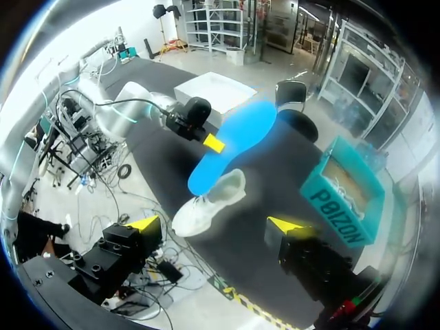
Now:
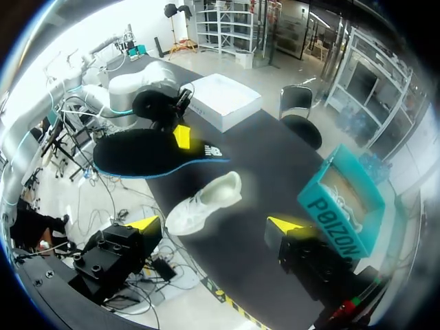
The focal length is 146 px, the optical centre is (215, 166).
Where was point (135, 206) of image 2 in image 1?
[136, 210]
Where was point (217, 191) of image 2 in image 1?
[222, 189]
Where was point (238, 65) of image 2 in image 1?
[230, 62]
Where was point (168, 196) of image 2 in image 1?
[172, 197]
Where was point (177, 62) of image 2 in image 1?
[168, 63]
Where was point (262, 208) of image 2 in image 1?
[266, 203]
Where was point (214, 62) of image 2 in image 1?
[205, 61]
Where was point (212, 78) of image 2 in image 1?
[207, 77]
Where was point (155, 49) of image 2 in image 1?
[145, 51]
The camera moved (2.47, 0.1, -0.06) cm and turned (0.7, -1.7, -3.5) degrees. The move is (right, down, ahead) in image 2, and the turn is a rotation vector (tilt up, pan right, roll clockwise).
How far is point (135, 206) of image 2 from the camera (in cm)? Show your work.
Same point in image 1: (136, 210)
Lens distortion: too large to triangulate
Depth: about 127.4 cm
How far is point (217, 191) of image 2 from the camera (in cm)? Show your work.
Same point in image 1: (222, 189)
Lens distortion: small
Without the rotation = (222, 189) rotated by (-0.7, 1.7, 3.5) degrees = (225, 191)
Disparity in x = 225 - 217 = 8 px, too small to triangulate
Depth: about 46.7 cm
